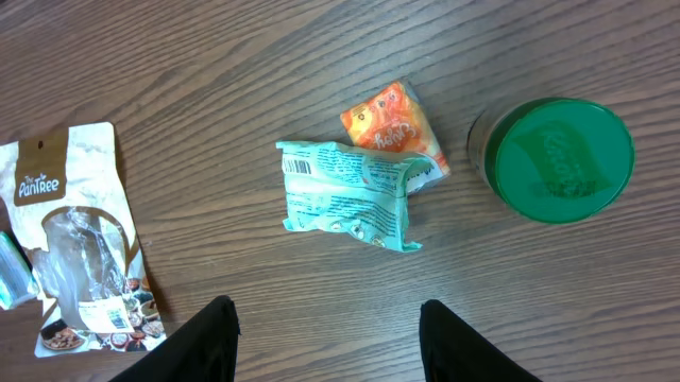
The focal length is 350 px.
Input: Sweeping across the image from its right edge, which of the green packet at column 343, row 179 or the green-lidded jar would the gripper draw level with first?
Output: the green-lidded jar
Input: Going by the picture, should the green-lidded jar be shifted left or right to make it less off-centre?
Output: left
